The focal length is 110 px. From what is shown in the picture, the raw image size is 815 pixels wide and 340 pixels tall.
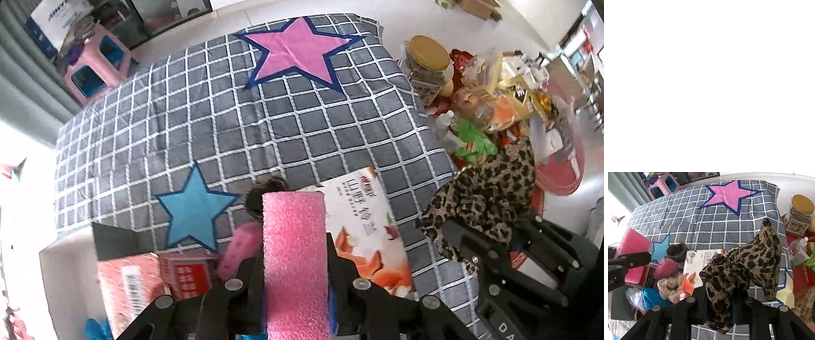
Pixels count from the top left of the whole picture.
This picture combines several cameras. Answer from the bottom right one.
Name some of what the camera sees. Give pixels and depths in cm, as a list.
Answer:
- blue cloth (653, 299): 22.9 cm
- white printed box (699, 263): 23.9 cm
- spotted cream toy (669, 288): 26.2 cm
- pink stool (663, 185): 110.1 cm
- pink roll (665, 269): 28.2 cm
- gold-lidded jar (801, 213): 31.1 cm

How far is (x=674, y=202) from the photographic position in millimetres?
460

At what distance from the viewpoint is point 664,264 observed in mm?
277

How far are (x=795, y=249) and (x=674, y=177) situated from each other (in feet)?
5.711

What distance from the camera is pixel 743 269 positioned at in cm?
9.1

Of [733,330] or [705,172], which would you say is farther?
[705,172]

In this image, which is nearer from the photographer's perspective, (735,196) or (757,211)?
(757,211)

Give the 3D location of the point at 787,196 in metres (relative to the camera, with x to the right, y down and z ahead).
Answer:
(0.875, -0.691, 0.968)

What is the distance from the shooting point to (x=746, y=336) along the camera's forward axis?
0.660 feet

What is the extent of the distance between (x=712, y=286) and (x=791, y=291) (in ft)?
0.659

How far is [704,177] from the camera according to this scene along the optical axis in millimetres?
1361

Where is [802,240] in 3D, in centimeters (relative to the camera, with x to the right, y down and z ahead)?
(32.1, -5.0, 30.3)

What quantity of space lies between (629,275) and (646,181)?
1496 millimetres

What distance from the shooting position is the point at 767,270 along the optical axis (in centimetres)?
7.7

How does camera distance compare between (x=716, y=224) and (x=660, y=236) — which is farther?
(x=660, y=236)

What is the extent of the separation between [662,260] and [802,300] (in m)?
0.432

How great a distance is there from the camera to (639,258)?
4.90 inches

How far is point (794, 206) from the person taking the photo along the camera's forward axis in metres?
0.323
